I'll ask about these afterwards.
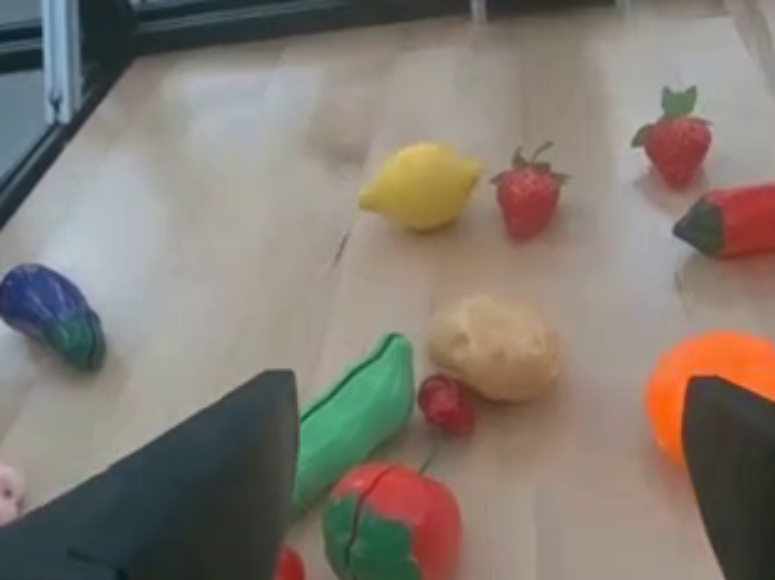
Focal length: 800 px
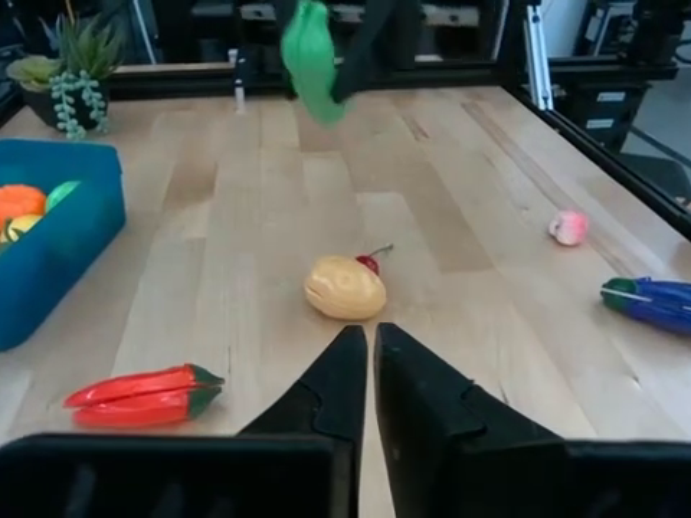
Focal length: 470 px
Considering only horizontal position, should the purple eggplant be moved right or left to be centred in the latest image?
left
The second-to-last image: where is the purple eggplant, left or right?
left
